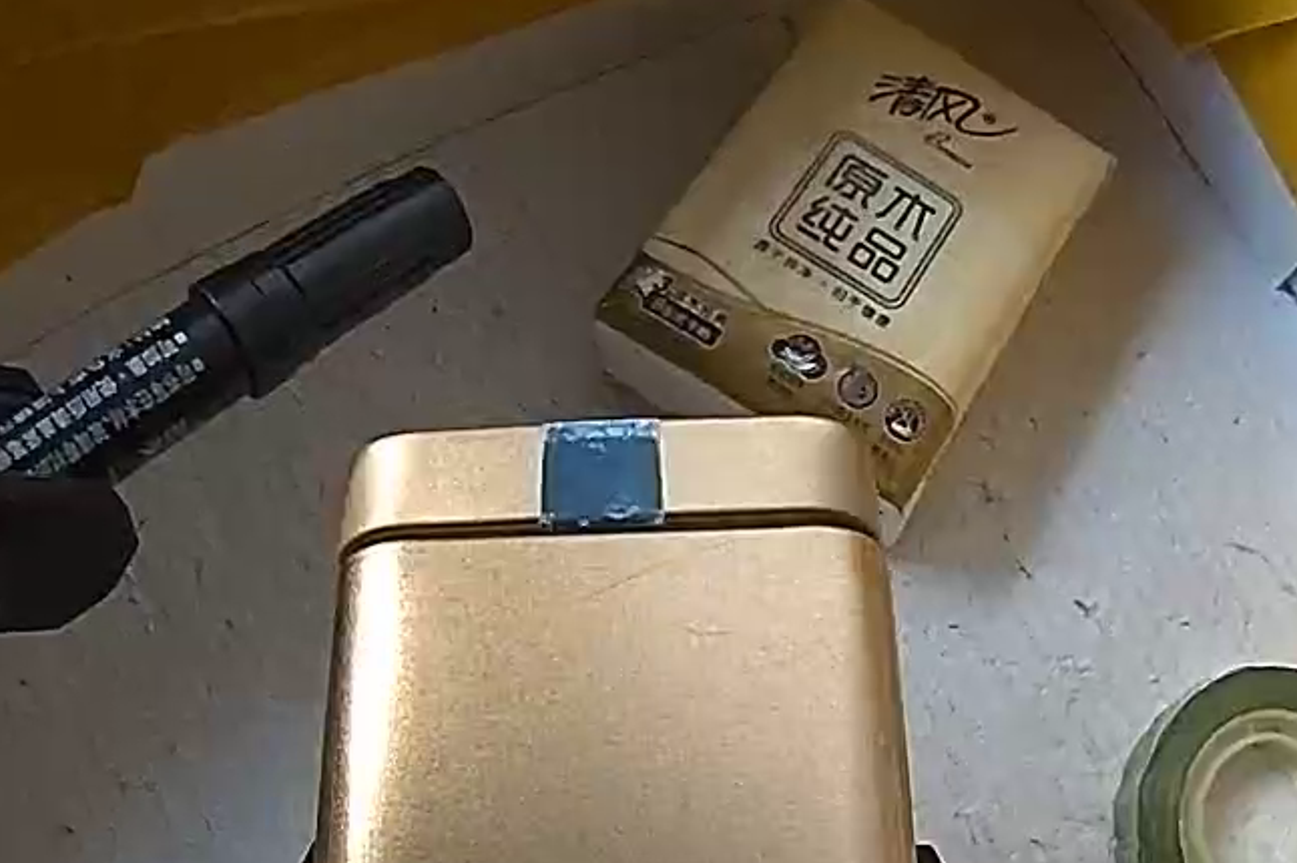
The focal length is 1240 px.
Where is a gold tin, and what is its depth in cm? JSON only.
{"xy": [611, 759], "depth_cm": 9.1}
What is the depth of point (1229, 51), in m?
0.18
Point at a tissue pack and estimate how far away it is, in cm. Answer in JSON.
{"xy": [854, 247], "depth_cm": 17.4}
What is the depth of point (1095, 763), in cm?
18.2
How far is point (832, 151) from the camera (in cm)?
17.8
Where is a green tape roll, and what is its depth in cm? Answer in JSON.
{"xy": [1255, 819], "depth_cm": 17.4}
